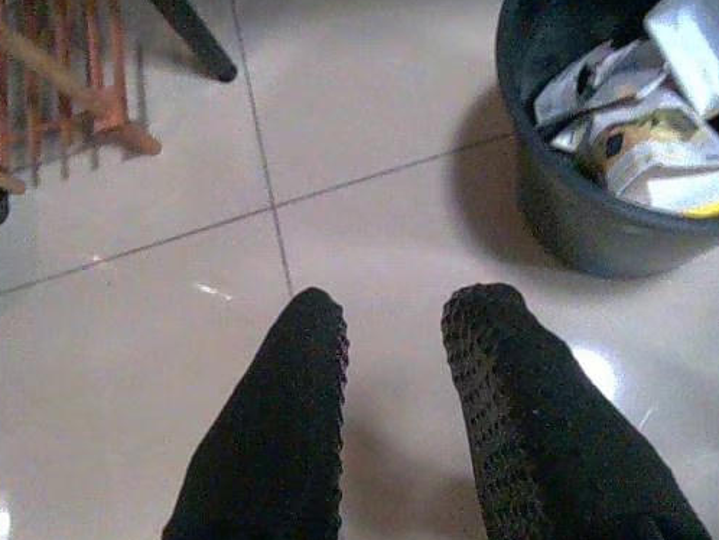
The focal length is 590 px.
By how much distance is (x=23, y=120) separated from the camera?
713 mm

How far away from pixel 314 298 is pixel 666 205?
0.418 metres

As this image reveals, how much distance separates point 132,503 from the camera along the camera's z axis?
0.630 meters

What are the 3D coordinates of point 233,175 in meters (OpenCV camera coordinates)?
(-0.148, -0.111, 0.685)

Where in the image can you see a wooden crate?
(2, 52)

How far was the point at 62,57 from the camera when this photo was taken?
646 millimetres

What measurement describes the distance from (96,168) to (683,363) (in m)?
0.688

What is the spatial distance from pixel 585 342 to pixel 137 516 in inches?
19.72

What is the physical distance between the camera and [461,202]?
2.059 ft

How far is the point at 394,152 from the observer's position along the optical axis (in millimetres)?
652

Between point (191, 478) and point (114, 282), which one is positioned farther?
point (114, 282)

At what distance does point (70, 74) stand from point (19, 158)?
22.7 cm

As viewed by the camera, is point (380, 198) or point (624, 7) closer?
point (624, 7)

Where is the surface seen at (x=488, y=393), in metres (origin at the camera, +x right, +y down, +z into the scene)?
(0.017, 0.016, 0.077)

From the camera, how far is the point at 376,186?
64.9 centimetres

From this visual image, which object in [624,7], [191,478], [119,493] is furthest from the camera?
[119,493]

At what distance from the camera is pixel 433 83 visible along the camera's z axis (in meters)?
0.658

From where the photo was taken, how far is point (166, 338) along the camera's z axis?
660mm
